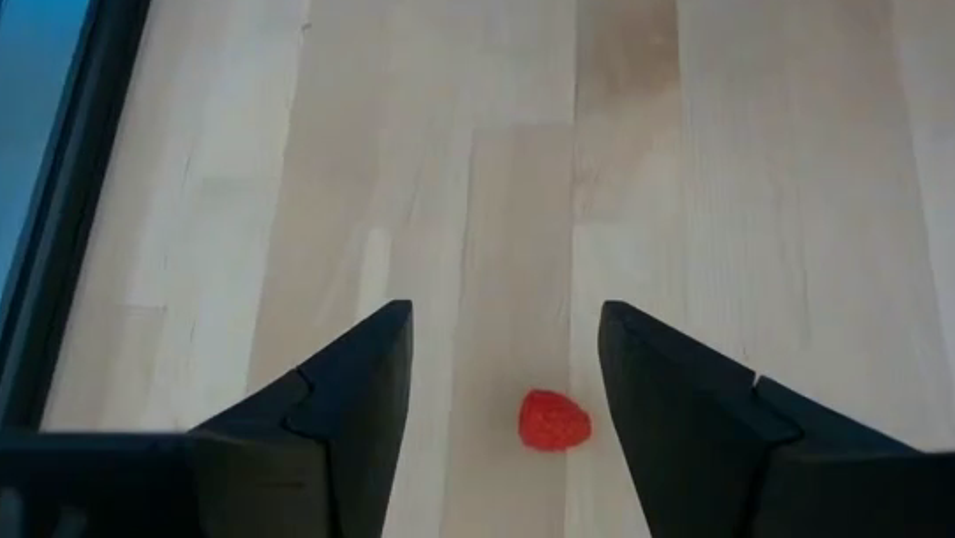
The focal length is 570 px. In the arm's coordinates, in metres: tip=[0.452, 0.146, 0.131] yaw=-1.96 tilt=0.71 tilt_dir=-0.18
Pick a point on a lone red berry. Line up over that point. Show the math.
Lone red berry: at (554, 420)
Going straight down, the gripper lands at: (541, 380)
Gap right in the picture ≈ 0.005 m
Gap up in the picture ≈ -0.016 m
Picture right, in the arm's axes = (cos(yaw), sin(yaw)) = (cos(-1.96), sin(-1.96)) = (-0.379, -0.925)
Picture up, in the arm's axes = (-sin(yaw), cos(yaw)) = (0.925, -0.379)
Move = gap right × picture right + gap up × picture up = 0.005 × (-0.379, -0.925) + (-0.016) × (0.925, -0.379) = (-0.017, 0.001) m
Target = tip + move = (0.452, 0.146) + (-0.017, 0.001) = (0.435, 0.147) m
Distance to move = √((-0.017)² + 0.001²) = 0.017 m
Lined up already (within 0.02 m)? 0.017 < 0.02, so yes
